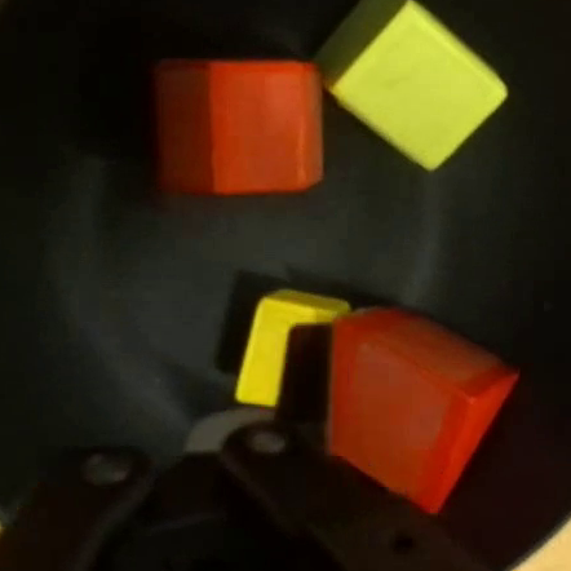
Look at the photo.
0.6 inches of clearance, enough for the red block at [239, 107]? Answer yes or no. Answer: no
Is the yellow-green block at [404, 75]'s width under 2.2 inches? Answer yes or no. Answer: yes
Estimate depth: the yellow-green block at [404, 75]. Round it. Answer: 9 inches
